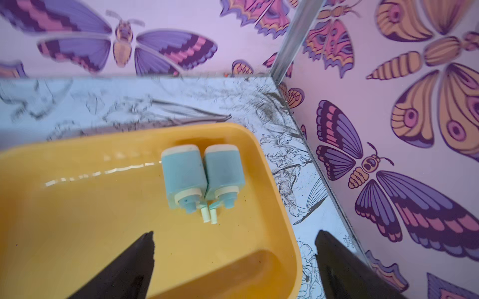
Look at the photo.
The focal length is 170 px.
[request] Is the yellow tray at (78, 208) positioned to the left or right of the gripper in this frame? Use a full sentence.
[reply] To bring the tool in line with the yellow tray at (78, 208), nudge it left.
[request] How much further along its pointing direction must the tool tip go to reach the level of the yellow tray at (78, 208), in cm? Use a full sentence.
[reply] To be level with the yellow tray at (78, 208), the gripper must still advance 11.9 centimetres.
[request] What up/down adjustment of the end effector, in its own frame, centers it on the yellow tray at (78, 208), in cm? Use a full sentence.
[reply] For the arm to point straight at the yellow tray at (78, 208), its up/down shift in the end effector's frame is 9.8 centimetres down.
